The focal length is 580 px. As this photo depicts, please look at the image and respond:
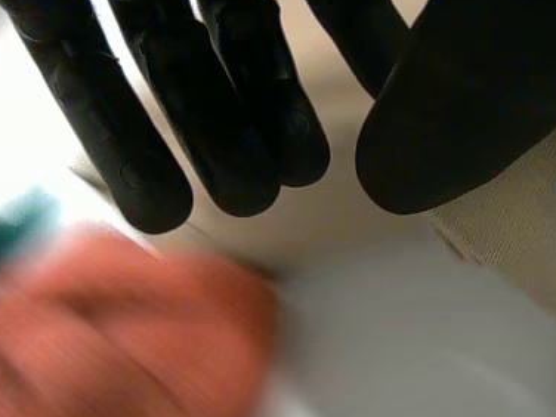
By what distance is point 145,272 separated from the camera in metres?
0.21

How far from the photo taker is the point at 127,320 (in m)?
0.20

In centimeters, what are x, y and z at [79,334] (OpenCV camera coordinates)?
(-6.0, 3.8, 17.8)

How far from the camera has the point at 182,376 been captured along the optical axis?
0.603 ft

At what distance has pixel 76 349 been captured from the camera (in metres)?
0.17

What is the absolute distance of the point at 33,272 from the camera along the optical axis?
0.741 feet

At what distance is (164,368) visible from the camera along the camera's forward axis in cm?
18.3

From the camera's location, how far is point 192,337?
0.643 feet

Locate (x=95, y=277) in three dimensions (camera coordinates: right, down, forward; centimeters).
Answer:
(-6.6, 2.5, 21.5)

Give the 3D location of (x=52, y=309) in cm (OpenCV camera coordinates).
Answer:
(-7.5, 3.4, 19.7)

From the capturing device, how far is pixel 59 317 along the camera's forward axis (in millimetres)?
190

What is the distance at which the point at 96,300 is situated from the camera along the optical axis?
206 mm
